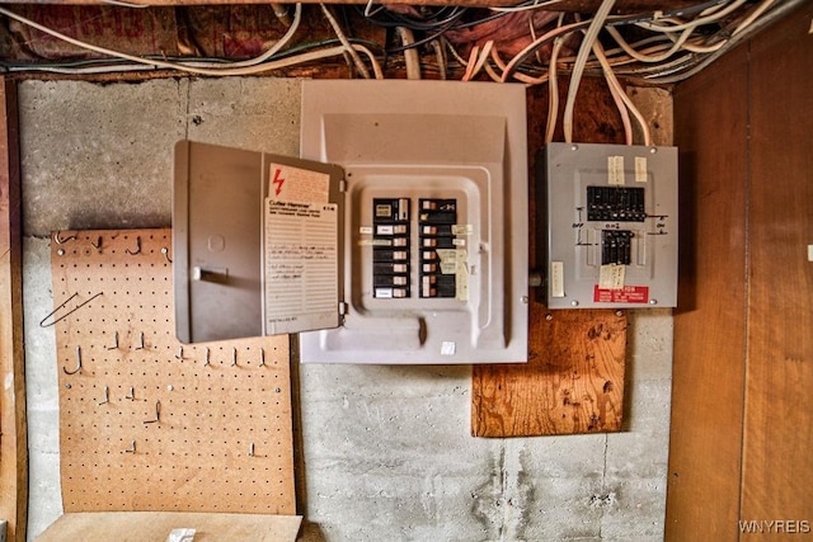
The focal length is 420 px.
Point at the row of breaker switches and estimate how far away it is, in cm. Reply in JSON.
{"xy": [400, 246], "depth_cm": 78.8}
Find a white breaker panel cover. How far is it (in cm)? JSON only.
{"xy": [366, 227], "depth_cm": 78.7}
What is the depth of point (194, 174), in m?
0.637
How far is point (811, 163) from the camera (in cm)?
72.8
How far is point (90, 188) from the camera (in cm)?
92.8
